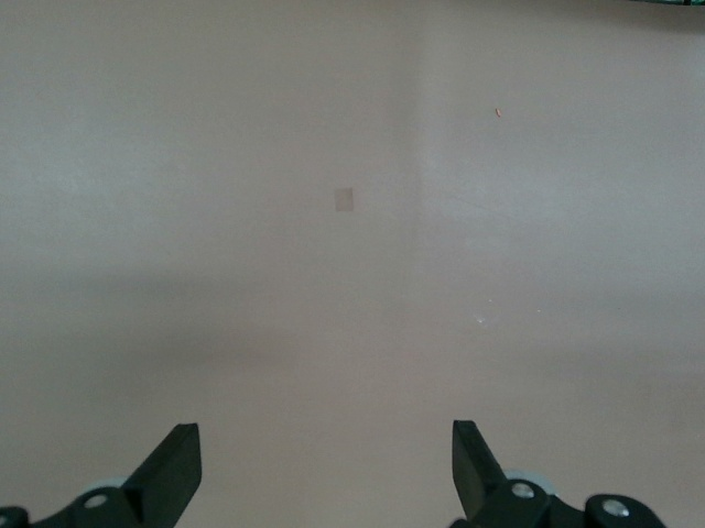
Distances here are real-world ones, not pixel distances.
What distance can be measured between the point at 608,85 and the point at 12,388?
88.0 centimetres

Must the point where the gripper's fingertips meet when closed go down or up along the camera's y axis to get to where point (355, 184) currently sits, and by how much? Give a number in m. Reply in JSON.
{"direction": "up", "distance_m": 0.172}

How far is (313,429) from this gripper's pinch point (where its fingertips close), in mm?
451

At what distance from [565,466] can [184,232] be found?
0.622m

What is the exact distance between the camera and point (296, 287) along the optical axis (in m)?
0.563

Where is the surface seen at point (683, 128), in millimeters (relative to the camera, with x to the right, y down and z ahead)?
(441, -190, 570)

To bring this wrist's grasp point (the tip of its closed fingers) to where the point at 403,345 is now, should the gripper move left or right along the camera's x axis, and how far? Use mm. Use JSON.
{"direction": "right", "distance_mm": 75}

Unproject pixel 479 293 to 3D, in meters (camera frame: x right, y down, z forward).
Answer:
(0.167, 0.033, 0.577)

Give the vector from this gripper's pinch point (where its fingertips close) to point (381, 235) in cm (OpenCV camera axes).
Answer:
(4.4, -10.5, 39.8)

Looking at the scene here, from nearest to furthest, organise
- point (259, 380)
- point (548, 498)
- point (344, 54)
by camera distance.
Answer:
1. point (548, 498)
2. point (344, 54)
3. point (259, 380)

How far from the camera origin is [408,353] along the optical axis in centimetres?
58.0

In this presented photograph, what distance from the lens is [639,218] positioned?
1.901ft

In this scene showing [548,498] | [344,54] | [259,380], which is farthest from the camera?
[259,380]

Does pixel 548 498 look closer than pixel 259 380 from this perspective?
Yes

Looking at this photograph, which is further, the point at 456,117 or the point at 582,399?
the point at 582,399

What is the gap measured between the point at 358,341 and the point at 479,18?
0.447 meters

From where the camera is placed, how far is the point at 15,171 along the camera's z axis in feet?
1.734

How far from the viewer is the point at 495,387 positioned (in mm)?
592

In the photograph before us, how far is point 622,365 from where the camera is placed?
599mm

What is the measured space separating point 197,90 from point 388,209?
0.282 meters

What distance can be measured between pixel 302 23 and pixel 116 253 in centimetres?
37.5

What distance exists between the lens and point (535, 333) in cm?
58.7

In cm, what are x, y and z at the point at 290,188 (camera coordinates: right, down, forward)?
(-8.4, -10.3, 55.0)

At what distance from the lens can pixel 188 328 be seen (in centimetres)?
56.0

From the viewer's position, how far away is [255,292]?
56.1 centimetres

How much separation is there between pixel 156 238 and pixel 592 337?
603mm

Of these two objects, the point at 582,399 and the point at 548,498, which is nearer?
the point at 548,498
